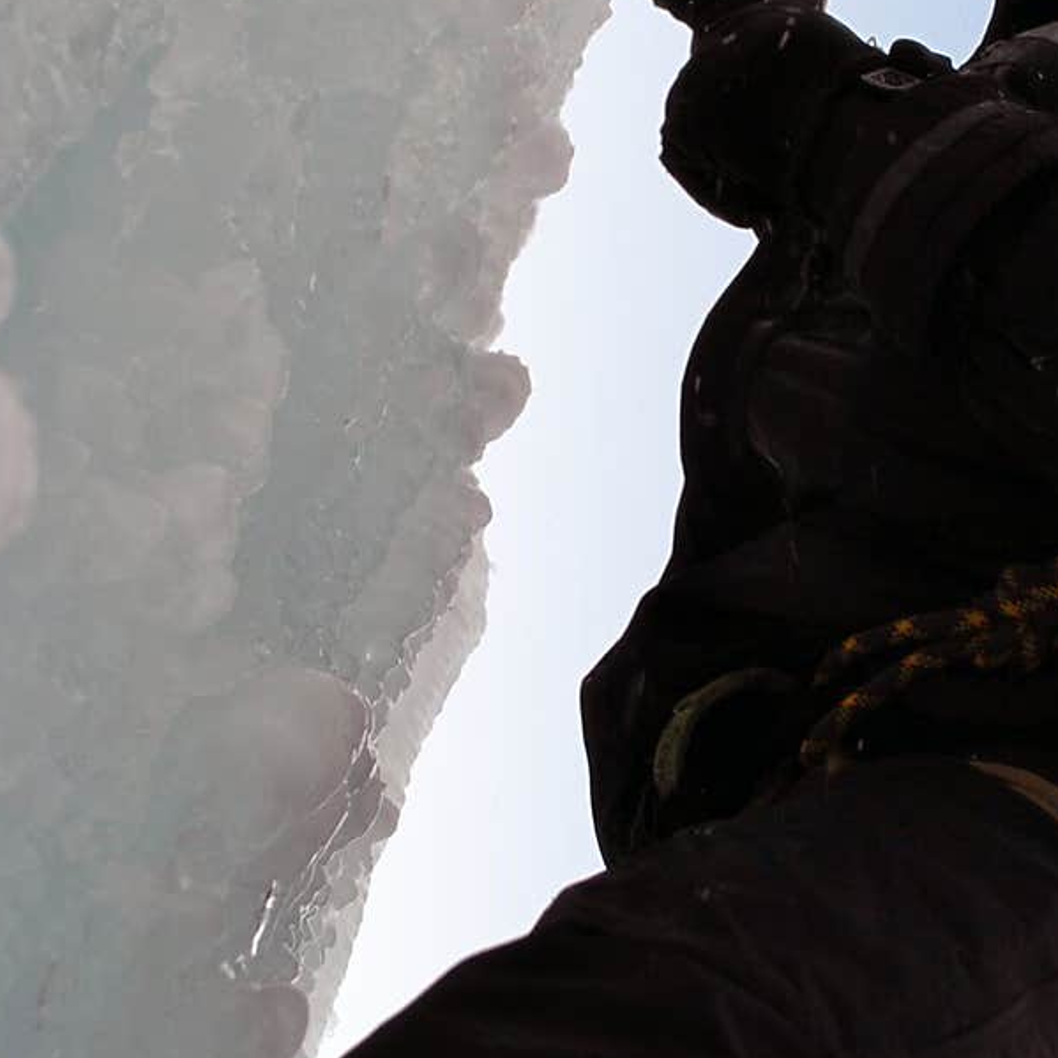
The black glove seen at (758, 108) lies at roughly 5ft from the camera.
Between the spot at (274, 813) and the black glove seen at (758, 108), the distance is 2ft.
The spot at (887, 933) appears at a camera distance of 4ft.
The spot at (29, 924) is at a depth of 6ft.
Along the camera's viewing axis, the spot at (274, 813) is 6ft out.
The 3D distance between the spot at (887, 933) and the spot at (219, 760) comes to 2ft.
